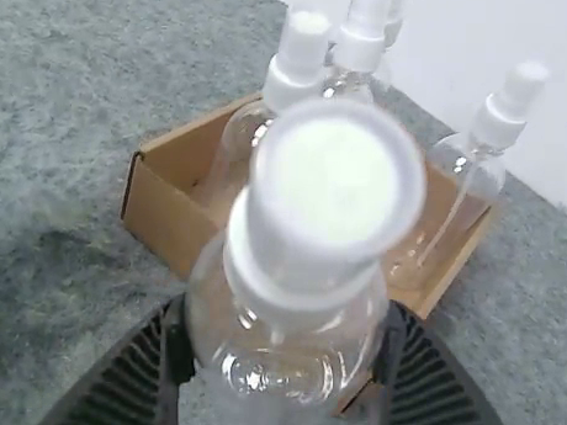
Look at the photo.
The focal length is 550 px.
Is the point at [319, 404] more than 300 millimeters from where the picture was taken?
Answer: no
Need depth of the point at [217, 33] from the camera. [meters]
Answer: approximately 0.461 meters
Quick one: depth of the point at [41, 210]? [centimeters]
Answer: approximately 28.1 centimeters
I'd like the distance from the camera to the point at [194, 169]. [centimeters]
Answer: approximately 31.3 centimeters
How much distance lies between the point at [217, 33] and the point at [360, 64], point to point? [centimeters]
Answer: approximately 23.4 centimeters
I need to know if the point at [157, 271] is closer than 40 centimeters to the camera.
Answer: yes
